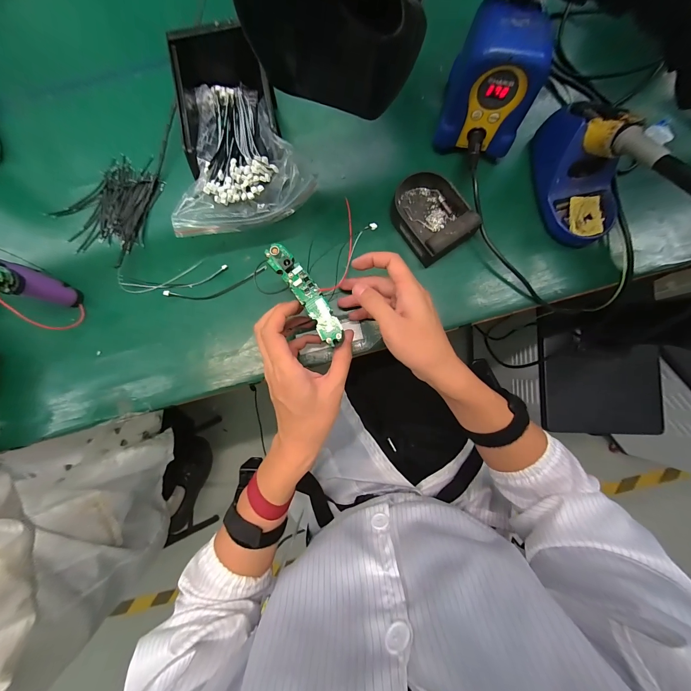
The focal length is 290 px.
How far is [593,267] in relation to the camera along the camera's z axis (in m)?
0.38

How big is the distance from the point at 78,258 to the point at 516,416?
0.57 m

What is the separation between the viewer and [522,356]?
767mm

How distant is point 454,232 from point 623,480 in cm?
131.3

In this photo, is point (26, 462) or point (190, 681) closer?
point (190, 681)

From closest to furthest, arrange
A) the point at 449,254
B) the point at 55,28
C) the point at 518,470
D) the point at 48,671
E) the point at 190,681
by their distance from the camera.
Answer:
the point at 190,681, the point at 518,470, the point at 449,254, the point at 55,28, the point at 48,671

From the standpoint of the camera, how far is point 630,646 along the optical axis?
172 mm

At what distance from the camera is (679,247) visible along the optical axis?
36.6 cm

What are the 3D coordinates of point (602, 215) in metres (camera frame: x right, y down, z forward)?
(0.319, -0.161, 0.360)

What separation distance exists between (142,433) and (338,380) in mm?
558

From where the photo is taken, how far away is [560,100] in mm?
384

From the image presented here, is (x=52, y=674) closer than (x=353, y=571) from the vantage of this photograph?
No

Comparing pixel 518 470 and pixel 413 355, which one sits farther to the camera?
pixel 518 470

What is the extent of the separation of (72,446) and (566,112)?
0.87 metres

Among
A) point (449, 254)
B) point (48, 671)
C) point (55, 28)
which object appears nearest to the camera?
point (449, 254)

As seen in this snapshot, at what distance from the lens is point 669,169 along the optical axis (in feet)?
0.85

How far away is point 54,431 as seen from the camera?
372mm

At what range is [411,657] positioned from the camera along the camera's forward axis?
0.19 m

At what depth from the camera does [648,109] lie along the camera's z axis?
1.282ft

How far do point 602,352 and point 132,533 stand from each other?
3.505 ft

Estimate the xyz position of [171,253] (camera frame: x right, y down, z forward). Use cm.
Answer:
(-23.4, -12.4, 39.1)

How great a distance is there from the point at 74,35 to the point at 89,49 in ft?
0.11

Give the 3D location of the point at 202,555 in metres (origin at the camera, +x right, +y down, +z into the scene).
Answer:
(-0.162, 0.237, 0.329)
